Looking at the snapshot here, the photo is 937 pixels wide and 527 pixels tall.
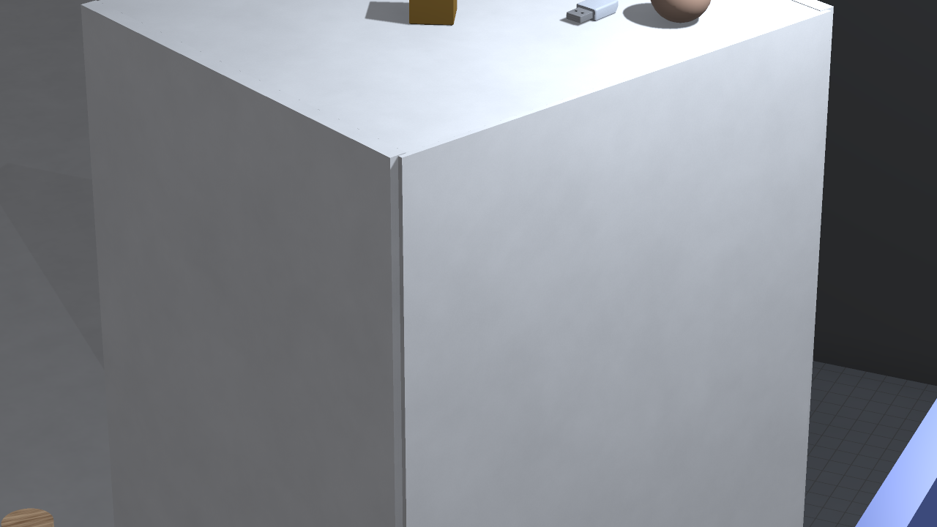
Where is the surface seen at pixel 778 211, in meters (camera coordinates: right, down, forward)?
(0.202, -0.034, 1.878)

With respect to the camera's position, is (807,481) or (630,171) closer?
(630,171)

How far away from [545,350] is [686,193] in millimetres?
137

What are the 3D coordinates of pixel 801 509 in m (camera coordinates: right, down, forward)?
(0.232, 0.171, 2.008)

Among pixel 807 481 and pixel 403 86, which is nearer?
pixel 403 86

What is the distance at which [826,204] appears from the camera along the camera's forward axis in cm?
242.8

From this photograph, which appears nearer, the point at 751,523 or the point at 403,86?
the point at 403,86

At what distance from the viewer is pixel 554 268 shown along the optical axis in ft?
5.76

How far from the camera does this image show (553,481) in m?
1.82

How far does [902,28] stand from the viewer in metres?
2.33

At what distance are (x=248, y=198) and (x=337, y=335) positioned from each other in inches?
4.15

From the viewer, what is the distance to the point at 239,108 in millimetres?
1745

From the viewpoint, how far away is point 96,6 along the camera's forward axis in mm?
1850

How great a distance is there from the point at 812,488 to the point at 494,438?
1.949ft

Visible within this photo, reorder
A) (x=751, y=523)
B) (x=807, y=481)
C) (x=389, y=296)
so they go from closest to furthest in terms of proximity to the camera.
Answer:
1. (x=389, y=296)
2. (x=751, y=523)
3. (x=807, y=481)

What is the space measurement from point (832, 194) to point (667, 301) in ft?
2.03

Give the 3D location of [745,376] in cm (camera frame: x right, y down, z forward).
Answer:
(18.4, 7.5, 191.5)

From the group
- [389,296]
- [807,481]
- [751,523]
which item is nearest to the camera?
[389,296]

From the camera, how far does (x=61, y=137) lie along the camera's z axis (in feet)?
15.86

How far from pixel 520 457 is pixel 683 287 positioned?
0.510 ft

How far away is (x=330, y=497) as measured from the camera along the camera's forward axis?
5.884 feet

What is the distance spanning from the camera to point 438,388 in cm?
172.4

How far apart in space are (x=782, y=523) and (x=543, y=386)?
292 millimetres
